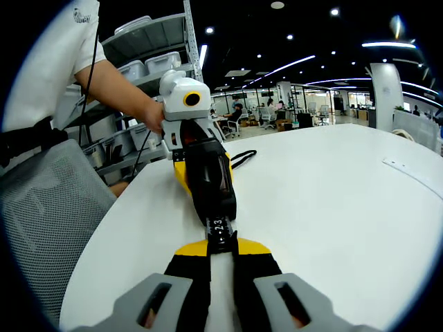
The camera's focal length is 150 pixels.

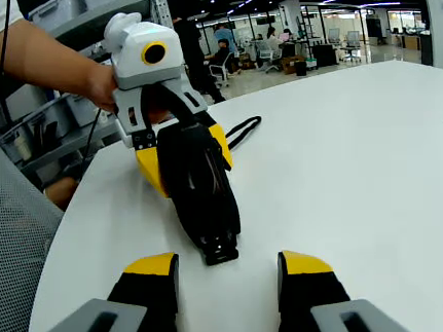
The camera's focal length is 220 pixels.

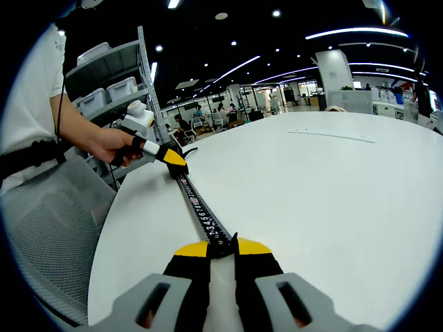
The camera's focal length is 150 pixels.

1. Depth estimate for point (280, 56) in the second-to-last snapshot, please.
417.0 centimetres.
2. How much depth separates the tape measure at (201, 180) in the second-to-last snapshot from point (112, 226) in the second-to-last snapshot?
6.6 centimetres.
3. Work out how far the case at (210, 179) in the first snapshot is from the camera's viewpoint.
13.7 centimetres.
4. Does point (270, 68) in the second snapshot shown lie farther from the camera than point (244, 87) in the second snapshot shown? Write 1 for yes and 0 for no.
1
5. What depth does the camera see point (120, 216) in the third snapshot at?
23.1 centimetres.
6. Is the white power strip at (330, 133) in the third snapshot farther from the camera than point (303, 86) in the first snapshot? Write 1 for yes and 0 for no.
0
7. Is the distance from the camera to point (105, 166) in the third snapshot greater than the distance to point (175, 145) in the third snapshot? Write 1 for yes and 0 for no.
1
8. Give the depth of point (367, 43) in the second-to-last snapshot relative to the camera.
419.0 centimetres.
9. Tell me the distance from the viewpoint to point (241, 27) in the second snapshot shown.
489.8 centimetres.
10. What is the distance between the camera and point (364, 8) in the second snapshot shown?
396.1 centimetres.
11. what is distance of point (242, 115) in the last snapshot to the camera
466.6 centimetres.
